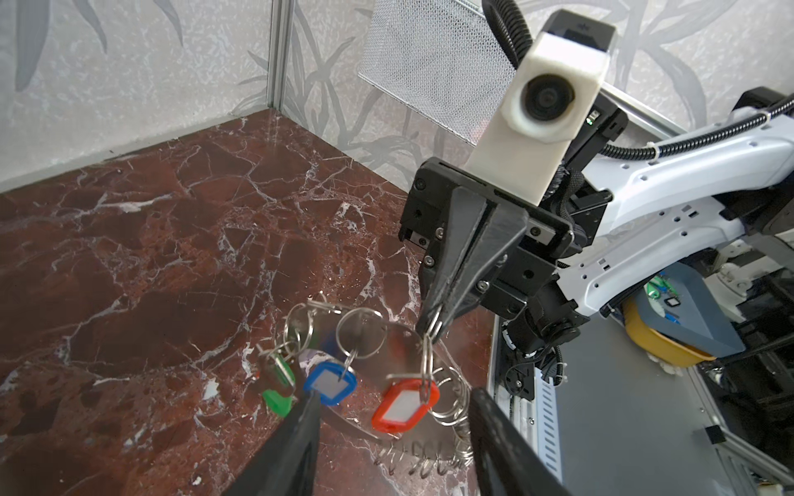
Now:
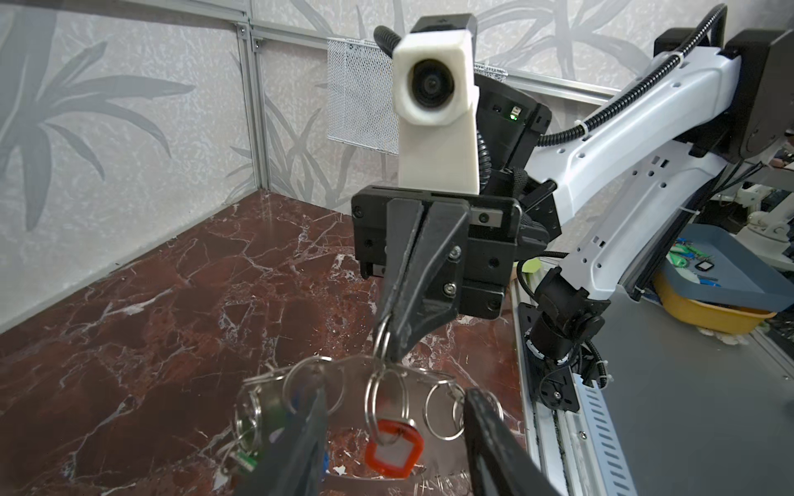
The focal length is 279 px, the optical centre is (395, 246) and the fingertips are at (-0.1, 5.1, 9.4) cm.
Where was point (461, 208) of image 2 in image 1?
[522, 220]
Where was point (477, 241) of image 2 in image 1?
[521, 250]
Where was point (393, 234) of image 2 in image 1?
[455, 226]
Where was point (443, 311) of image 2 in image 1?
[472, 303]
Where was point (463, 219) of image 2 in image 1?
[521, 233]
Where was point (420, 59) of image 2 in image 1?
[550, 73]
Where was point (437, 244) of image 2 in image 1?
[493, 250]
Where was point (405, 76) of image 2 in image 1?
[526, 83]
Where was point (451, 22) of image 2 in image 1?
[592, 33]
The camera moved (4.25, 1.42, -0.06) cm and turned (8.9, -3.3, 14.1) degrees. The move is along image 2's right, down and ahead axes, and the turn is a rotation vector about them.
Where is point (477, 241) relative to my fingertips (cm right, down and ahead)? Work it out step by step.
In image 1: (521, 250)
Lens distortion: small
With the camera's turn undone = (521, 250) rotated by (-8.9, 3.3, -14.1) degrees = (544, 260)
Parallax in x = 544 − 477 = 67 px
Pixels from centre = 544 − 395 = 149 px
Depth = (focal length × move right − pixels from centre × move ahead) ÷ parallax = (279 × 4.25 − 149 × (-0.06)) ÷ 67 = (1185.75 − (-8.94)) ÷ 67 = 1194.69 ÷ 67 = 17.8 cm
Right of the camera = (x − centre x) × depth ÷ focal length = (477 − 395) × 17.8 ÷ 279 = 5.2 cm
Down from the camera = (y − centre y) × depth ÷ focal length = (241 − 246) × 17.8 ÷ 279 = -0.3 cm
From the fingertips = (right, down, depth) − fingertips = (5.2, -0.3, 17.8) − (-0.1, 5.1, 9.4) = (5.3, -5.4, 8.4) cm
Would the fingertips close on that exact spot? no
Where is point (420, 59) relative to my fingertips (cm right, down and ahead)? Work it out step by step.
In image 1: (550, 73)
Lens distortion: small
With the camera's turn undone = (550, 73) rotated by (-8.9, 3.3, -14.1) degrees = (517, 93)
Parallax in x = 517 − 420 = 97 px
Pixels from centre = 517 − 395 = 122 px
Depth = (focal length × move right − pixels from centre × move ahead) ÷ parallax = (279 × 4.25 − 122 × (-0.06)) ÷ 97 = (1185.75 − (-7.32)) ÷ 97 = 1193.07 ÷ 97 = 12.3 cm
Right of the camera ≈ 1.1 cm
Down from the camera ≈ -7.7 cm
From the fingertips = (right, down, depth) − fingertips = (1.1, -7.7, 12.3) − (-0.1, 5.1, 9.4) = (1.2, -12.8, 2.9) cm
Would the fingertips close on that exact spot? no
